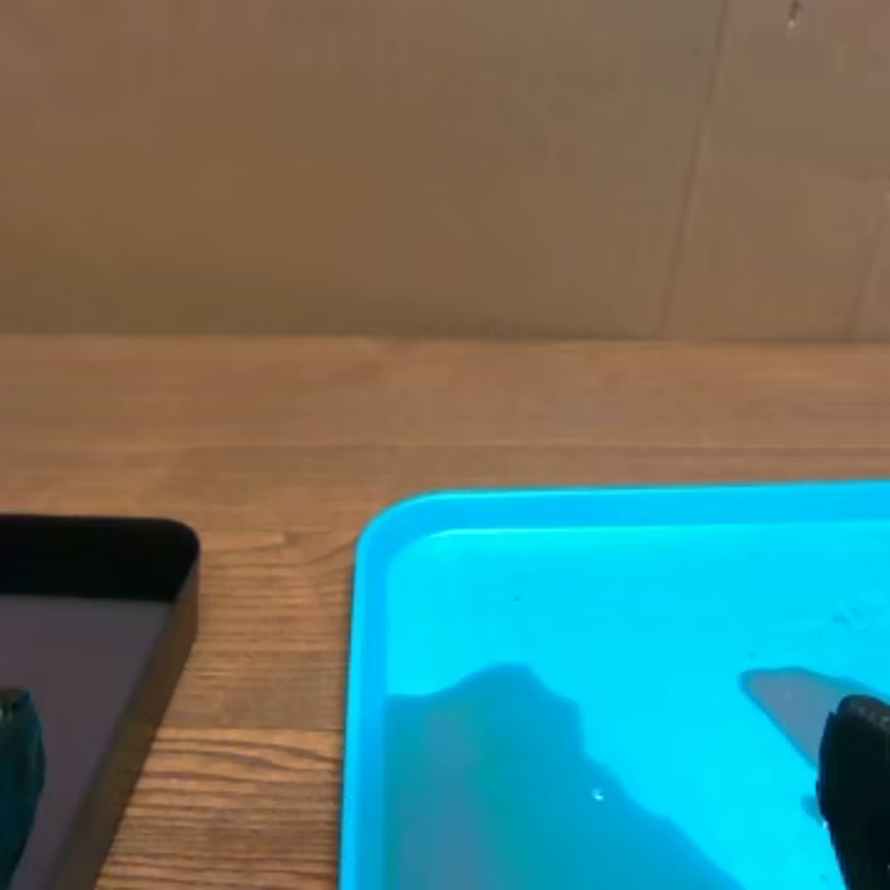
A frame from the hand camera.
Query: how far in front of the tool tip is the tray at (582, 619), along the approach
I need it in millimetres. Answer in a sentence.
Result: Moving straight along its axis, the tool tip reaches the level of the tray at (582, 619) after 207 millimetres.
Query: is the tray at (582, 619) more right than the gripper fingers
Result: Yes
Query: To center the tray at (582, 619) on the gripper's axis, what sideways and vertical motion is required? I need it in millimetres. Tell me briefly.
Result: It's 64 millimetres right and 147 millimetres down.
